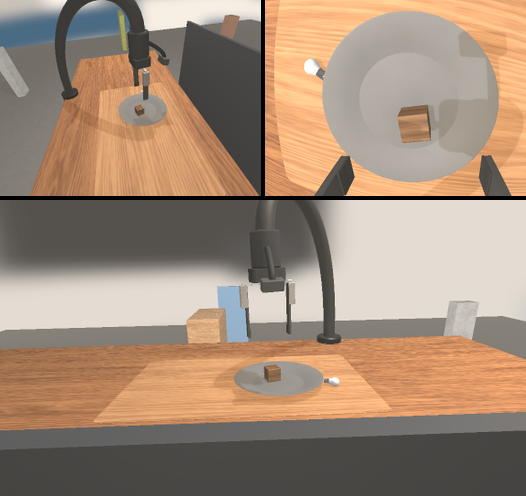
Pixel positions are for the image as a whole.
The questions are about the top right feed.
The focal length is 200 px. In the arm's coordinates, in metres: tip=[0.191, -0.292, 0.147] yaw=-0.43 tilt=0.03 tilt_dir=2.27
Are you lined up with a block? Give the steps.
Block: at (414, 124)
Spot straight below the gripper: (421, 122)
Error right in the picture ≈ -0.007 m
Error up in the picture ≈ -0.002 m
Picture right, in the arm's axes = (cos(yaw), sin(yaw)) = (cos(-0.43), sin(-0.43)) = (0.909, -0.417)
Picture up, in the arm's axes = (-sin(yaw), cos(yaw)) = (0.417, 0.909)
Move = error right * picture right + error up * picture up = -0.007 * (0.909, -0.417) + (-0.002) * (0.417, 0.909) = (-0.007, 0.001) m
New position = tip + move = (0.191, -0.292) + (-0.007, 0.001) = (0.184, -0.291) m
Length of the move = sqrt((-0.007)^2 + 0.001^2) = 0.007 m
Lined up (within 0.02 m)? 0.007 < 0.02, so yes
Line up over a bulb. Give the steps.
Bulb: at (314, 68)
Spot straight below the gripper: (421, 122)
Error right in the picture ≈ -0.136 m
Error up in the picture ≈ 0.062 m
Picture right, in the arm's axes = (cos(yaw), sin(yaw)) = (cos(-0.43), sin(-0.43)) = (0.909, -0.417)
Picture up, in the arm's axes = (-sin(yaw), cos(yaw)) = (0.417, 0.909)
Move = error right * picture right + error up * picture up = -0.136 * (0.909, -0.417) + 0.062 * (0.417, 0.909) = (-0.098, 0.113) m
New position = tip + move = (0.191, -0.292) + (-0.098, 0.113) = (0.093, -0.179) m
Length of the move = sqrt((-0.098)^2 + 0.113^2) = 0.150 m
Lined up already (within 0.02 m)? 0.150 >= 0.02, so no
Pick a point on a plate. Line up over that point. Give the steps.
Plate: at (410, 77)
Spot straight below the gripper: (421, 122)
Error right in the picture ≈ -0.014 m
Error up in the picture ≈ 0.044 m
Picture right, in the arm's axes = (cos(yaw), sin(yaw)) = (cos(-0.43), sin(-0.43)) = (0.909, -0.417)
Picture up, in the arm's axes = (-sin(yaw), cos(yaw)) = (0.417, 0.909)
Move = error right * picture right + error up * picture up = -0.014 * (0.909, -0.417) + 0.044 * (0.417, 0.909) = (0.006, 0.046) m
New position = tip + move = (0.191, -0.292) + (0.006, 0.046) = (0.197, -0.246) m
Length of the move = sqrt(0.006^2 + 0.046^2) = 0.046 m
Lined up already (within 0.02 m)? 0.046 >= 0.02, so no
